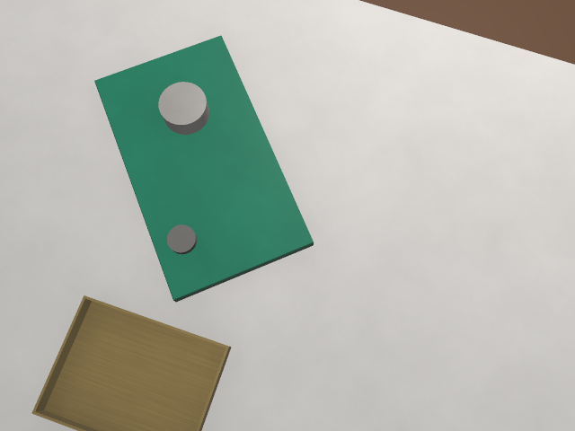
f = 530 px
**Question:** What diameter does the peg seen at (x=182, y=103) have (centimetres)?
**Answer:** 3.8 cm

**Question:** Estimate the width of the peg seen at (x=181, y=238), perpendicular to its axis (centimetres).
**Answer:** 2.2 cm

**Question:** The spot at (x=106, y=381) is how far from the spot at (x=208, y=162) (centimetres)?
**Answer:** 18.2 cm

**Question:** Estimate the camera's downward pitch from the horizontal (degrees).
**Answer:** 74°

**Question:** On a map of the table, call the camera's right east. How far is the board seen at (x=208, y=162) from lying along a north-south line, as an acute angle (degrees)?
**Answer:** 23°

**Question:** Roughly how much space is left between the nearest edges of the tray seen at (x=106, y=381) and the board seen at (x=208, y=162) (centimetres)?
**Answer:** 1.8 cm

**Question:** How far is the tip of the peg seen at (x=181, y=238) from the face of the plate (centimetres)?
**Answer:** 0.6 cm

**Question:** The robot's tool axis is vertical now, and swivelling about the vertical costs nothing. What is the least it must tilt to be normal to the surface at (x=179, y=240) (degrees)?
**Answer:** 0°

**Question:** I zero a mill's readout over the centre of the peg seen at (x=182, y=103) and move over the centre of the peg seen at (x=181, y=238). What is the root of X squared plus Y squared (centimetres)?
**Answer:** 10.8 cm

